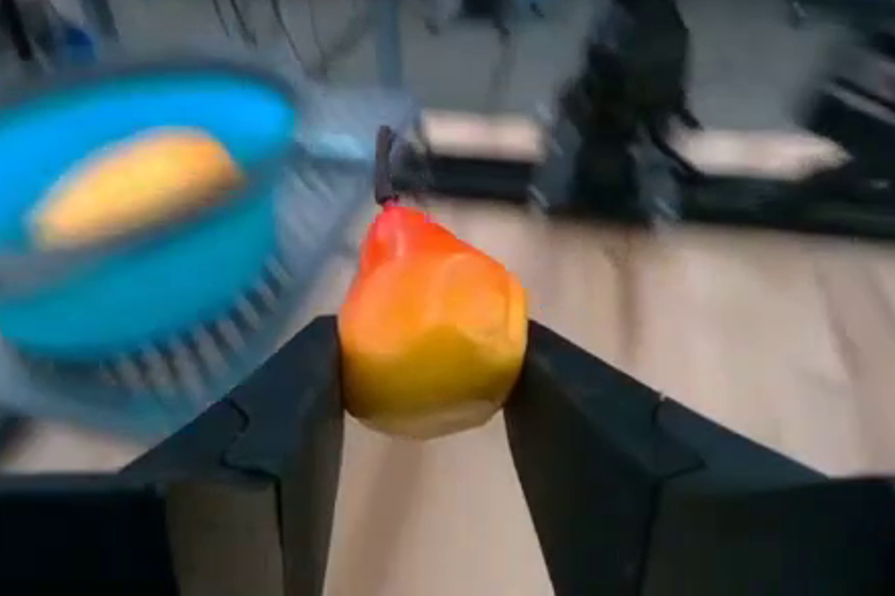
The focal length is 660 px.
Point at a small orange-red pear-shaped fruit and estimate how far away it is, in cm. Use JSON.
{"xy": [433, 323], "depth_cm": 8.8}
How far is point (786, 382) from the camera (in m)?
0.43
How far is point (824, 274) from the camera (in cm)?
51.2
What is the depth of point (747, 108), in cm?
258.5
